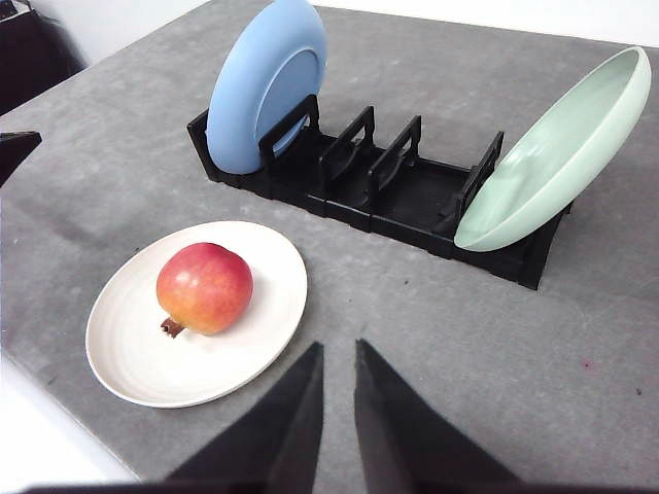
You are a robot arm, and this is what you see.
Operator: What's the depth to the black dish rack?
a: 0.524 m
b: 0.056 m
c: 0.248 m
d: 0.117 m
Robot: a
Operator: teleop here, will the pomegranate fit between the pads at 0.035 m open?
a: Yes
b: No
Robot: b
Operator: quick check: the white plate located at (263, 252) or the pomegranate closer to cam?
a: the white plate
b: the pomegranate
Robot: b
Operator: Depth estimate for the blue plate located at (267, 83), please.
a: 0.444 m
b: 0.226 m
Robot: a
